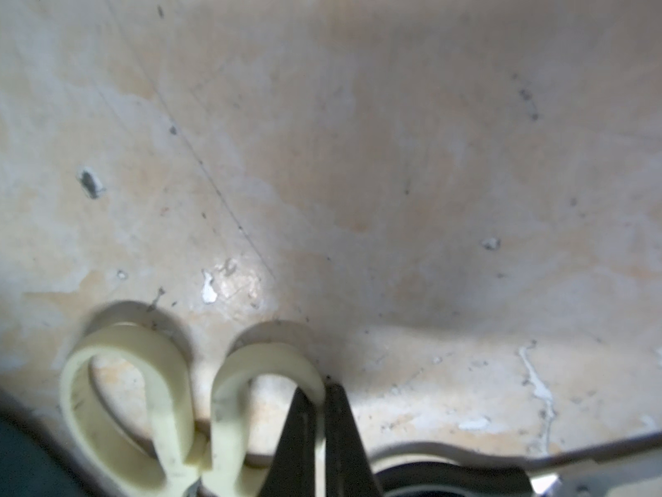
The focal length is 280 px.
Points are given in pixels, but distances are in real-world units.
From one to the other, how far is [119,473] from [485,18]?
0.521ft

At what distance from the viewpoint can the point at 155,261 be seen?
0.231 ft

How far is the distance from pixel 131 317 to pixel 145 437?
0.166 ft

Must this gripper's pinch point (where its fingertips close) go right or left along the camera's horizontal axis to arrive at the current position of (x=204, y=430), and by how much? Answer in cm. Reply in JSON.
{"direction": "left", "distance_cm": 3.8}

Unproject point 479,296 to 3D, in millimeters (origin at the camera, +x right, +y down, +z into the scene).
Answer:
(39, 12, 77)

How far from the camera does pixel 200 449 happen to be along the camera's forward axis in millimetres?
92

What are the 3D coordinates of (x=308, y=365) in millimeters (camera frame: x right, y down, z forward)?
(-7, 32, 82)

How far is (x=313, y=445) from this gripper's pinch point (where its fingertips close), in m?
0.028

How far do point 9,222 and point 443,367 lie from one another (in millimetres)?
124

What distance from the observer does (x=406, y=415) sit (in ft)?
0.308

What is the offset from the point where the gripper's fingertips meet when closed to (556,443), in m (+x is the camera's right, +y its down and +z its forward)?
(0.082, 0.012, 0.005)

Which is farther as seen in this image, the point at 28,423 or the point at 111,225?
the point at 28,423

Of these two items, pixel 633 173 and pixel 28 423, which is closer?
pixel 633 173

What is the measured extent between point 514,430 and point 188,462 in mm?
109

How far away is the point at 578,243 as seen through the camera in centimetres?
7.2

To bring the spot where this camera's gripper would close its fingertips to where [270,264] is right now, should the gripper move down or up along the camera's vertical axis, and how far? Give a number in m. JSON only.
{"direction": "up", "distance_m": 0.045}

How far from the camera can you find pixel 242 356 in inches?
3.10

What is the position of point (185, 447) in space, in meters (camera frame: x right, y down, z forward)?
(-0.048, 0.061, 0.089)

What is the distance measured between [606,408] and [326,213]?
0.353 feet

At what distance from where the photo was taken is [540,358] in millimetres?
86

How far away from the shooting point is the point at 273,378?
0.086 m

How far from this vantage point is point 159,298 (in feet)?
0.245

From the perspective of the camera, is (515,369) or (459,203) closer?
(459,203)

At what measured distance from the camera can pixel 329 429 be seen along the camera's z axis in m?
0.075

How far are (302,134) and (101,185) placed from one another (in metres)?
0.049
